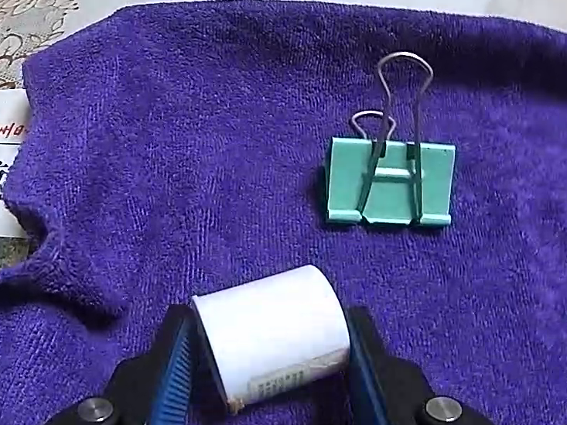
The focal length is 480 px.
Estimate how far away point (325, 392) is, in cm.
11.9
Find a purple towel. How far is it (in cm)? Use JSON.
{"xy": [165, 176], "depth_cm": 15.2}
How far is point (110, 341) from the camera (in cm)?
12.2
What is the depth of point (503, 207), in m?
0.156
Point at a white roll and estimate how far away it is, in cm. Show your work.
Position in the image: (276, 333)
Edges: (207, 356), (344, 317)
Size in the image = sqrt((344 - 207)**2 + (356 - 317)**2) = 142 px
True size ~ 3.1 cm
Distance = focal length * true size / size in the image = 480 * 3.1 / 142 = 10.5 cm
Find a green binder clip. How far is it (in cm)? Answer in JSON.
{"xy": [380, 179], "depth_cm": 14.6}
